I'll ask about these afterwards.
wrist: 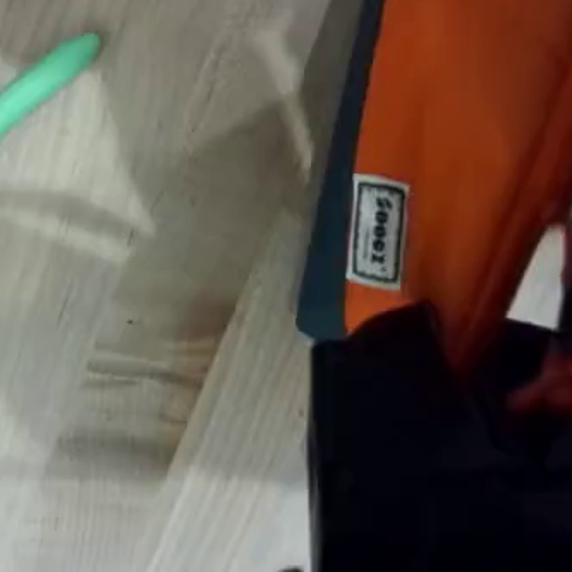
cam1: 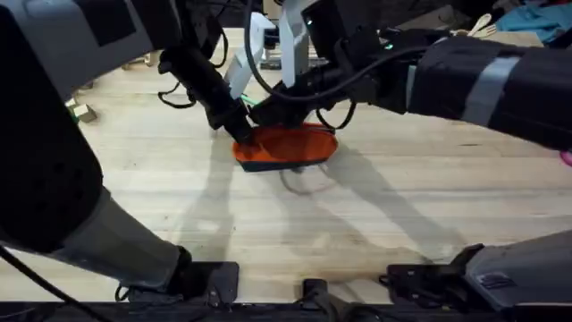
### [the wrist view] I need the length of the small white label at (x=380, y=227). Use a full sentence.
A ruler laid along the small white label at (x=380, y=227) would read about 3.5 centimeters.

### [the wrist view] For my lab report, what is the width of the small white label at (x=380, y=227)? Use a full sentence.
The small white label at (x=380, y=227) is approximately 1.7 centimeters in width.

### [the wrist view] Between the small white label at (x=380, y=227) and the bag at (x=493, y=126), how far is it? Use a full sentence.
As the crow flies, the bag at (x=493, y=126) to the small white label at (x=380, y=227) is 4.6 centimeters.

